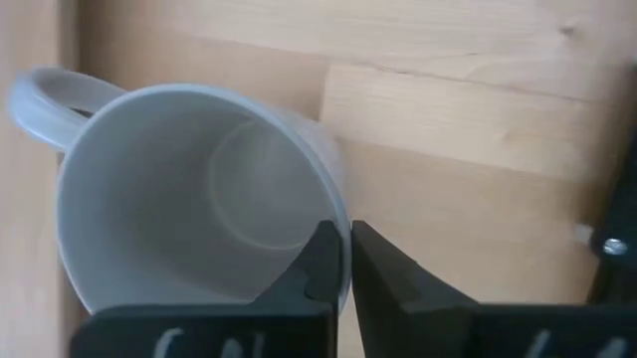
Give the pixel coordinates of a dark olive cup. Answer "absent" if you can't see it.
absent
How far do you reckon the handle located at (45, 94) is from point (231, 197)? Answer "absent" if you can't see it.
roughly 0.084 m
